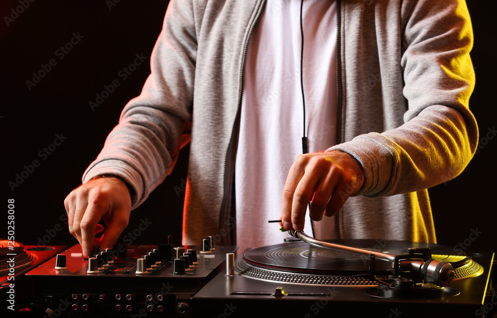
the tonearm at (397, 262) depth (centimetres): 91
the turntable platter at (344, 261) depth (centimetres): 100
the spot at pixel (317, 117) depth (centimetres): 140
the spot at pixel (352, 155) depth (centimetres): 101
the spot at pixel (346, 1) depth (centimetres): 143
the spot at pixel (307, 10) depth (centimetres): 145
